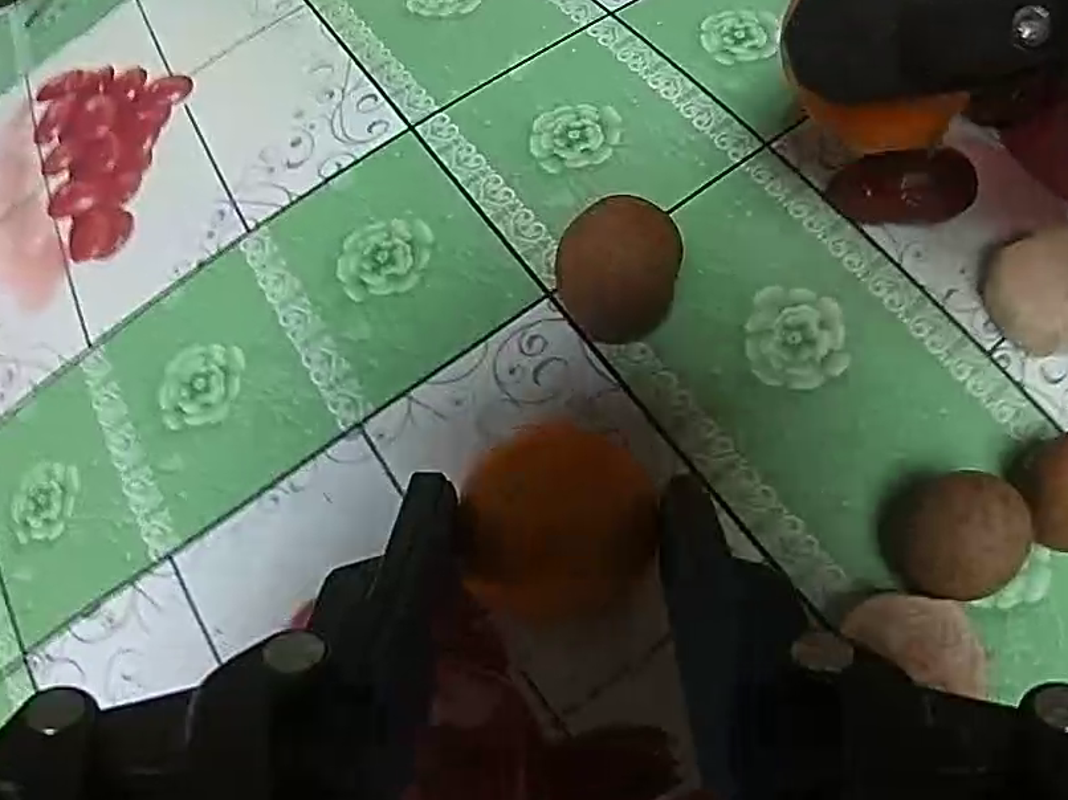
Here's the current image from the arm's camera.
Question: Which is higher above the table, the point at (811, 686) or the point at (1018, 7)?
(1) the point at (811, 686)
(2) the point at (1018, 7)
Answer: (2) the point at (1018, 7)

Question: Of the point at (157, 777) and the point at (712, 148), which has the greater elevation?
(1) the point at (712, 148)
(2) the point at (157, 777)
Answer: (2) the point at (157, 777)

